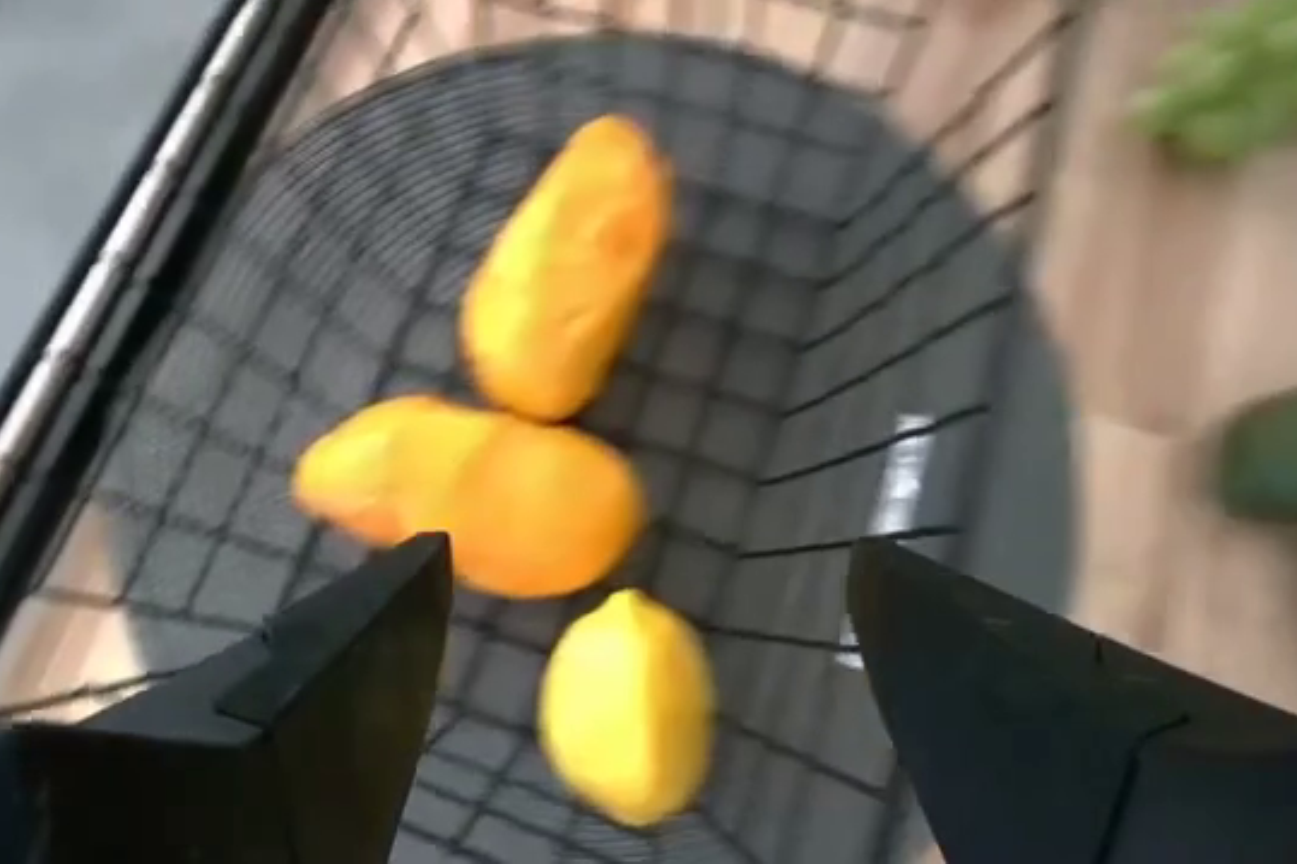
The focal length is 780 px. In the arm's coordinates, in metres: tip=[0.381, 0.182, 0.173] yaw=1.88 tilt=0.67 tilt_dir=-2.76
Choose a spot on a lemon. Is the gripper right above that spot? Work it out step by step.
Lemon: at (624, 718)
Spot straight below the gripper: (656, 638)
Gap right in the image ≈ -0.010 m
Gap up in the image ≈ -0.023 m
Image right, in the arm's axes = (cos(yaw), sin(yaw)) = (cos(1.88), sin(1.88)) = (-0.304, 0.953)
Image up, in the arm's axes = (-sin(yaw), cos(yaw)) = (-0.953, -0.304)
Move = gap right · image right + gap up · image up = -0.010 · (-0.304, 0.953) + (-0.023) · (-0.953, -0.304) = (0.025, -0.003) m
Goal = tip + move = (0.381, 0.182) + (0.025, -0.003) = (0.406, 0.179) m
Length of the move = √(0.025² + (-0.003)²) = 0.025 m
Lined up (within 0.02 m)? 0.025 ≥ 0.02, so no
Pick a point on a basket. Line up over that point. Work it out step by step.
Basket: at (826, 407)
Spot straight below the gripper: (656, 638)
Gap right in the image ≈ 0.068 m
Gap up in the image ≈ 0.088 m
Image right, in the arm's axes = (cos(yaw), sin(yaw)) = (cos(1.88), sin(1.88)) = (-0.304, 0.953)
Image up, in the arm's axes = (-sin(yaw), cos(yaw)) = (-0.953, -0.304)
Move = gap right · image right + gap up · image up = 0.068 · (-0.304, 0.953) + 0.088 · (-0.953, -0.304) = (-0.105, 0.038) m
Goal = tip + move = (0.381, 0.182) + (-0.105, 0.038) = (0.276, 0.220) m
Length of the move = √((-0.105)² + 0.038²) = 0.112 m
Already lined up (within 0.02 m)? 0.112 ≥ 0.02, so no
